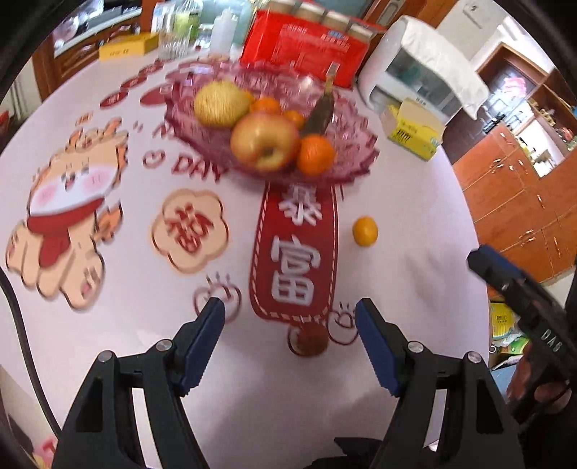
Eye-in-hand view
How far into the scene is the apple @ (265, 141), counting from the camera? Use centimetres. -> 17.6
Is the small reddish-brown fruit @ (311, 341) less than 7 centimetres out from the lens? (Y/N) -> N
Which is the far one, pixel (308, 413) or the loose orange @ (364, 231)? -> loose orange @ (364, 231)
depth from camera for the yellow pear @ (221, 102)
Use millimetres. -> 185
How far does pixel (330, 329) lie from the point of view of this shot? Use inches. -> 8.5
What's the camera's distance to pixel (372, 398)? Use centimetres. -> 19.6
